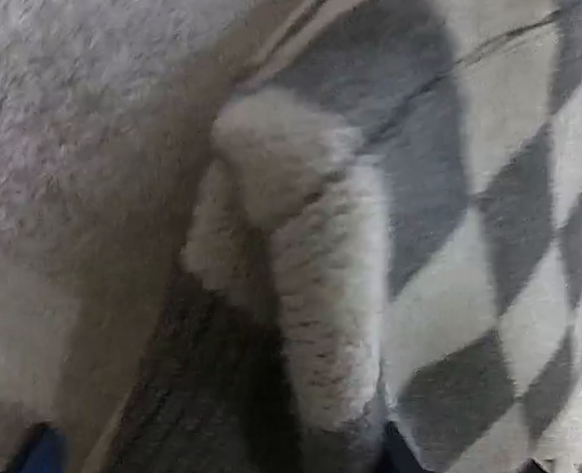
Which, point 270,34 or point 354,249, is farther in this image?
point 270,34

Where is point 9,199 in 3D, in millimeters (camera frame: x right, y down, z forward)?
(-64, -10, 103)

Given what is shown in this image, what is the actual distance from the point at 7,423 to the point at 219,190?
80mm

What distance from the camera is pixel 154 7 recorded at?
0.122 metres

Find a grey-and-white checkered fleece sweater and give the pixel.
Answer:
(485, 167)

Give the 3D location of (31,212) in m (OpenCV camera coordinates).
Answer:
(-0.060, -0.007, 0.107)

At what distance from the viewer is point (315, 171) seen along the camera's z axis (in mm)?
82

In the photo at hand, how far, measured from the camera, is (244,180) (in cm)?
8.7

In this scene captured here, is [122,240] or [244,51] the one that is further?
[244,51]

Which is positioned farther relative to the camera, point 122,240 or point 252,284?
point 122,240

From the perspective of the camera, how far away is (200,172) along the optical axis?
0.454 ft

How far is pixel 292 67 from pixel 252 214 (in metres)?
0.029

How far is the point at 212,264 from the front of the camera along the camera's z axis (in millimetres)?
96

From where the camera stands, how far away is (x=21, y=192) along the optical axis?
0.105 metres

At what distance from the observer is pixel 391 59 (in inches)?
3.80

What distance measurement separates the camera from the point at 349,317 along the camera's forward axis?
8.7 cm

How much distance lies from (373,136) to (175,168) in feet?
0.209

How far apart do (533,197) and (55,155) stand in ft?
0.513
